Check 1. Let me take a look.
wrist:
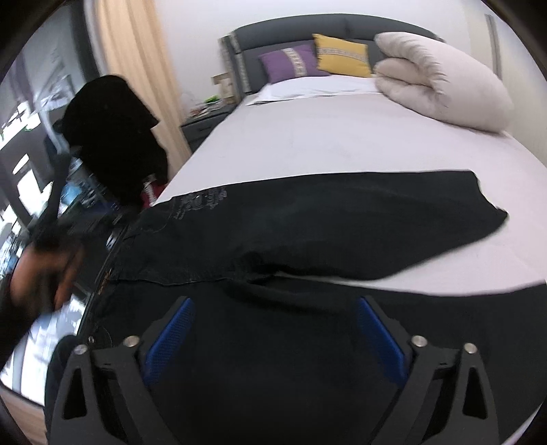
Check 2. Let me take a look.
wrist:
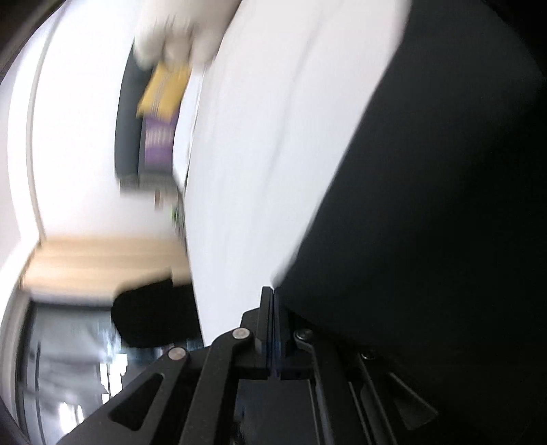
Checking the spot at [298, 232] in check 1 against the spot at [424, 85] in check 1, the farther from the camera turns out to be the spot at [424, 85] in check 1.
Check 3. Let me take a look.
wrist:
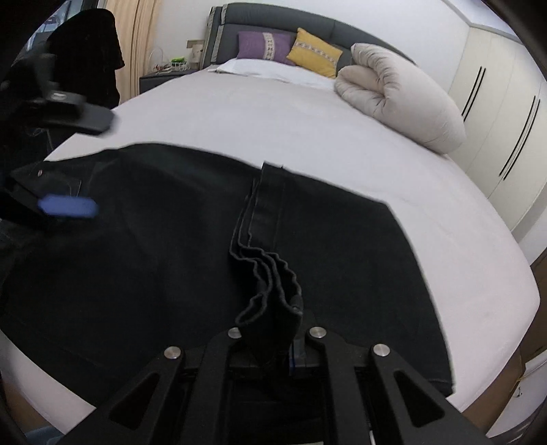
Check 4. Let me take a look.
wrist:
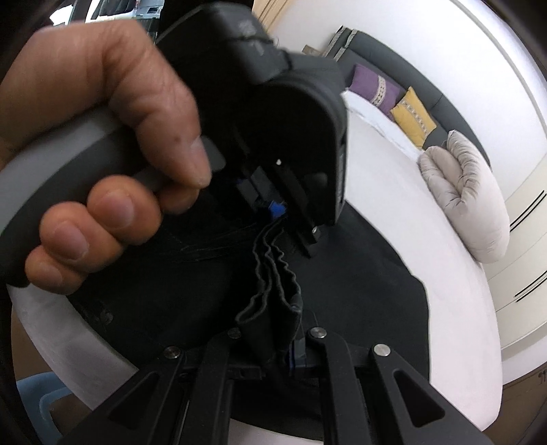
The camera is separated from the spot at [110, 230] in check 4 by 1.8 inches.
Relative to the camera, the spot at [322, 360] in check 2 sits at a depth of 2.5 inches.
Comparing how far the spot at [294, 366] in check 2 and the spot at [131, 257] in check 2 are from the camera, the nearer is the spot at [294, 366] in check 2.
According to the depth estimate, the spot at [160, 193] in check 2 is 68.5 inches from the camera.
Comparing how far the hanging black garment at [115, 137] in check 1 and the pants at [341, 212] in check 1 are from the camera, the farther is the hanging black garment.
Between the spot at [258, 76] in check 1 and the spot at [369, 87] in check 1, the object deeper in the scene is the spot at [258, 76] in check 1.
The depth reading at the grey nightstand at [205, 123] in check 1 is 55.5 inches.
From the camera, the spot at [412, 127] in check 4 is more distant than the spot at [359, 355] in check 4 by 42.5 inches.
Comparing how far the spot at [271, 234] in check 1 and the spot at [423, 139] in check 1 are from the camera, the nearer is the spot at [271, 234] in check 1.
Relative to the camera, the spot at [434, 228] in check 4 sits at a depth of 21.5 inches.
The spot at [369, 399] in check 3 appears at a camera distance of 2.0 inches.
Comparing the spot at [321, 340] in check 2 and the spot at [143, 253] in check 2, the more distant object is the spot at [143, 253] in check 2.
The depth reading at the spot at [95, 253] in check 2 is 57.9 inches.
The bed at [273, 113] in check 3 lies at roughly 18.1 inches from the camera.
